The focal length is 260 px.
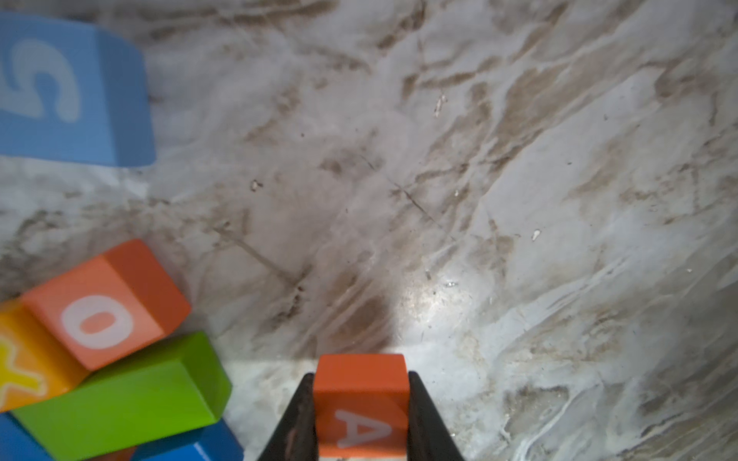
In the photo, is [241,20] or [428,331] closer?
[241,20]

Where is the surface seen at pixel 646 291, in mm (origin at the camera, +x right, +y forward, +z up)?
(123, 113, -21)

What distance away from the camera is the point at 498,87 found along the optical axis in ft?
0.274

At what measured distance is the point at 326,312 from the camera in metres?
0.102

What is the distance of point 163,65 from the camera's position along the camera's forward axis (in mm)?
74

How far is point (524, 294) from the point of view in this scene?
4.24 inches

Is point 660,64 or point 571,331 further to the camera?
point 571,331

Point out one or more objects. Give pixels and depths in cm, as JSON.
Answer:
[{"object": "block", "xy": [359, 402], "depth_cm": 8.1}]

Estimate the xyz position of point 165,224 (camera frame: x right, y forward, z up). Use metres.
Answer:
(-0.066, 0.086, 0.005)

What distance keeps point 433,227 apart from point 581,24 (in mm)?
73

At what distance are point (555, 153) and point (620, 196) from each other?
0.033 m

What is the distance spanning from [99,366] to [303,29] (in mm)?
116

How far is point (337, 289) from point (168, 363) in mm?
59

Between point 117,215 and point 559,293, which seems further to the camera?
point 559,293

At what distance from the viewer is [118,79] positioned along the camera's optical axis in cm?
6.5

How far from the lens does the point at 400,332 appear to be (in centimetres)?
10.7

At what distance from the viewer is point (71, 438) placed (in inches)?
3.53

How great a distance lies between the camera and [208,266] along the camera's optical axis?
92mm
